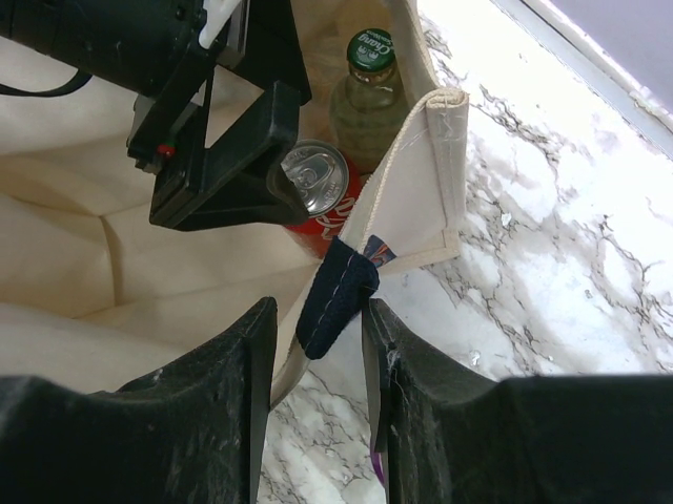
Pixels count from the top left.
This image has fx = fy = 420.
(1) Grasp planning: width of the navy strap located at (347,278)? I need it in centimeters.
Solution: Approx. 1.8 cm.
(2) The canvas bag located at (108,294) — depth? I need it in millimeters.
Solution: Approx. 361 mm.
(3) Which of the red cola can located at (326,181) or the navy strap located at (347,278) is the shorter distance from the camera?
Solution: The navy strap.
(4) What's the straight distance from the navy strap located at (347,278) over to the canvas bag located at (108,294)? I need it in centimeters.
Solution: Approx. 30.4 cm.
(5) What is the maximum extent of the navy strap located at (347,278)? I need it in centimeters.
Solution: Approx. 4.0 cm.
